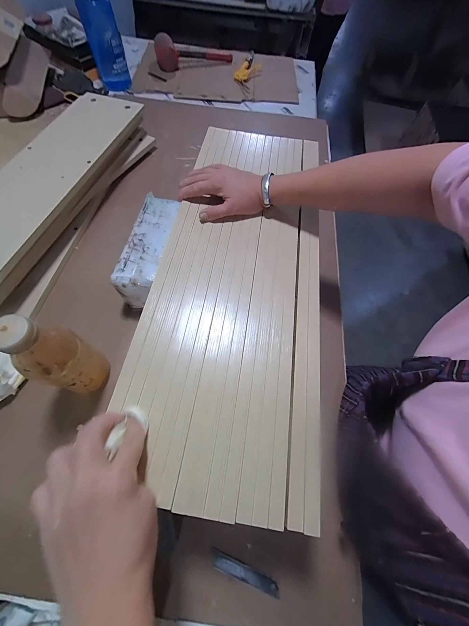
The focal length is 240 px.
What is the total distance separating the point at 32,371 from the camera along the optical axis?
0.977ft

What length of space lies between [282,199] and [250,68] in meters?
1.08

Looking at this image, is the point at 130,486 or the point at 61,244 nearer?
the point at 130,486

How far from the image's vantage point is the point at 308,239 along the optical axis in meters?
0.39

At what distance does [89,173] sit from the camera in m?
0.53

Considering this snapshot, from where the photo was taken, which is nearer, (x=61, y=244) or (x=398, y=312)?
(x=61, y=244)

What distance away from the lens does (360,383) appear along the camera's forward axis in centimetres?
44.7

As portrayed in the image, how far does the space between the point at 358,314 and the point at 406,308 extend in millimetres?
390

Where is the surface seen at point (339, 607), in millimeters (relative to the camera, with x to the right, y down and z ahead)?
(140, 391, 331)

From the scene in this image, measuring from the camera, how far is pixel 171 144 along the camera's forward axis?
29.40 inches

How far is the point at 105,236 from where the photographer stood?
1.952 ft

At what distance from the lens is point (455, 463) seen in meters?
0.18

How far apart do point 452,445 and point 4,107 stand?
1228 millimetres

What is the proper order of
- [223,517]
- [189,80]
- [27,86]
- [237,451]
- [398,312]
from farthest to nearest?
[398,312]
[189,80]
[27,86]
[237,451]
[223,517]

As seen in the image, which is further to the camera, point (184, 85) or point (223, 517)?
point (184, 85)

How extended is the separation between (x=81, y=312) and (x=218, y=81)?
104.7 cm

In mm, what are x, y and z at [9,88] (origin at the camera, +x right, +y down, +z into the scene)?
(-655, -652, 705)

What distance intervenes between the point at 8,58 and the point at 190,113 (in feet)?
1.64

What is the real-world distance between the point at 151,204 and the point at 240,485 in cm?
49.6

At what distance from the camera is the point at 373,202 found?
11.80 inches

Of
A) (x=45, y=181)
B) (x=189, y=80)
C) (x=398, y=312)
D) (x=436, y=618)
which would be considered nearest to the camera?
(x=436, y=618)

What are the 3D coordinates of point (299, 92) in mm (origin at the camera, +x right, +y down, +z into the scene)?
(269, -917, 999)

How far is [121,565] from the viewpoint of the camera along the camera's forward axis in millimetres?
170
